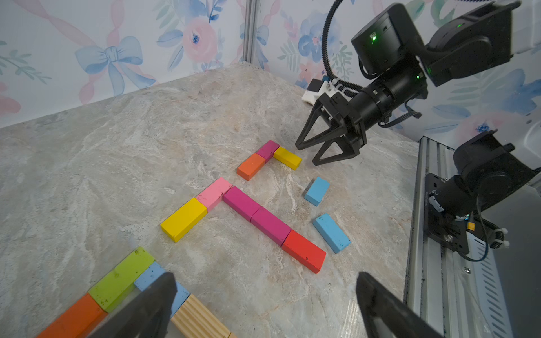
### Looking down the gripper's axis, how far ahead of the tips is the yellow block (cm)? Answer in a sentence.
Only counting the approach direction, the yellow block is forward of the fingertip plane by 31.7 centimetres.

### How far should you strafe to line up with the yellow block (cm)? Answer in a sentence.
The TCP must translate sideways to align with the yellow block, by 4.6 centimetres right.

